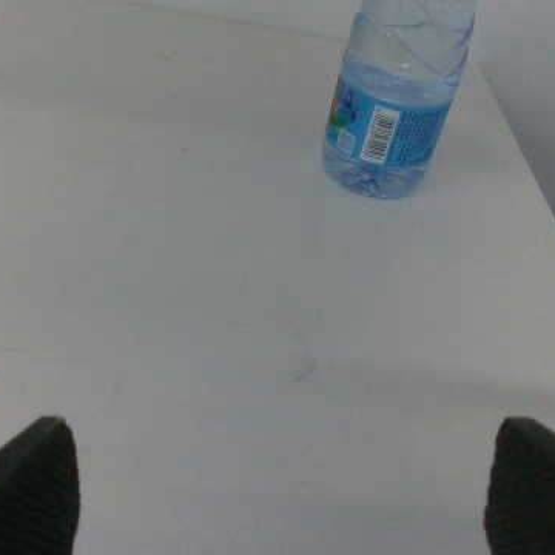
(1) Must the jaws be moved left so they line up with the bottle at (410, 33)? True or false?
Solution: False.
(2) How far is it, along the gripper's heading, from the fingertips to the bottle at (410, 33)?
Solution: Roughly 30 centimeters ahead of the tips.
